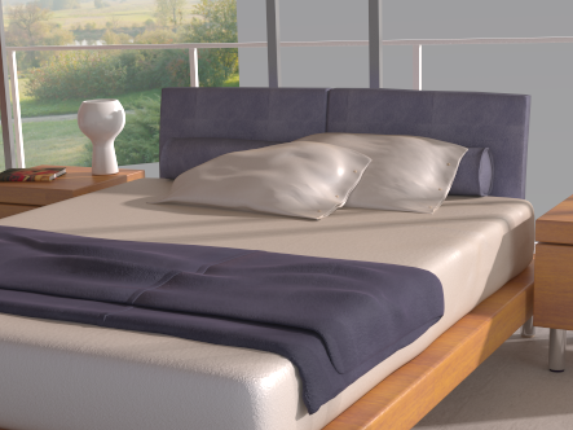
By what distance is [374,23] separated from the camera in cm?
521

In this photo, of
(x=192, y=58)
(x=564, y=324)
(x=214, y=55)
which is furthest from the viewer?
(x=214, y=55)

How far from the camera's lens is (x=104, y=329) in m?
2.89

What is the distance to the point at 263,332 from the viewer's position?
2.78m

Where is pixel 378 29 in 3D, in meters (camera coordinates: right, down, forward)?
(0.40, -0.82, 5.20)

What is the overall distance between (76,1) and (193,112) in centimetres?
1949

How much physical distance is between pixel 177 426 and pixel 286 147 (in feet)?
6.71

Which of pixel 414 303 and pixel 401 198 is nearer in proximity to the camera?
pixel 414 303

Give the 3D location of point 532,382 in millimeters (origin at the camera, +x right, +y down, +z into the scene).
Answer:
(860, 590, 4072)

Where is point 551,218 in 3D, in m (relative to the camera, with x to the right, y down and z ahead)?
(0.92, 0.01, 4.06)

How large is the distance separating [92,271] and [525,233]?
1742 millimetres

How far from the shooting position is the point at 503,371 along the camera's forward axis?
165 inches

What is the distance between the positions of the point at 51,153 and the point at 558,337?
68.7 ft

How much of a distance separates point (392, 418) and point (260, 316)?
0.49 meters

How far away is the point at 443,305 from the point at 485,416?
59 centimetres

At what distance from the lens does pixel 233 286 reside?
10.3 feet

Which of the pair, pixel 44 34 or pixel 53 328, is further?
pixel 44 34

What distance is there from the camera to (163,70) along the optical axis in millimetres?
24822

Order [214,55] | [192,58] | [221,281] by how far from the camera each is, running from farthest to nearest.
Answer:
[214,55] > [192,58] > [221,281]

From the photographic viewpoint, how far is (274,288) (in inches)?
122

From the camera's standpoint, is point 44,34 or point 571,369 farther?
point 44,34

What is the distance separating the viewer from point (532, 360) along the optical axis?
14.1 feet

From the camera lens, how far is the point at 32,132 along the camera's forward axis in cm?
2392
